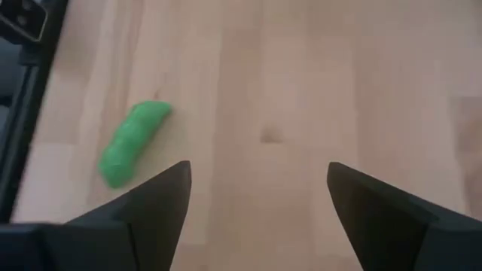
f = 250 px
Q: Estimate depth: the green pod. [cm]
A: 21.9 centimetres, roughly.
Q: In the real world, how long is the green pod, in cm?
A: Around 8.5 centimetres, longest side.
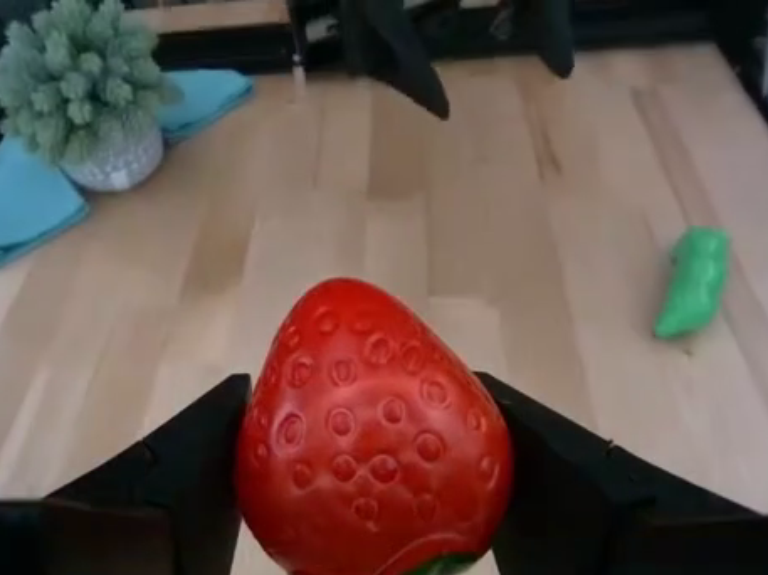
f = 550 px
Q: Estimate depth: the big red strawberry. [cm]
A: 7.1 centimetres, roughly.
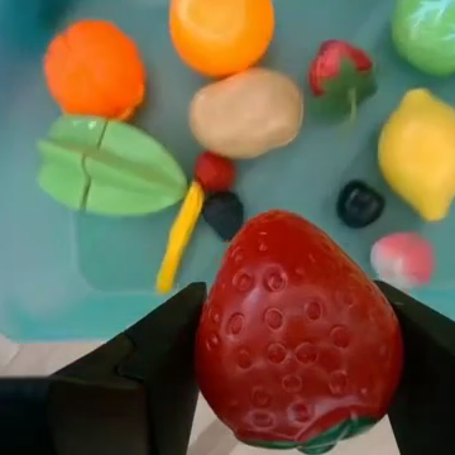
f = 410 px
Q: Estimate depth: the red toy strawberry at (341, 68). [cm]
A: 20.0 centimetres, roughly.
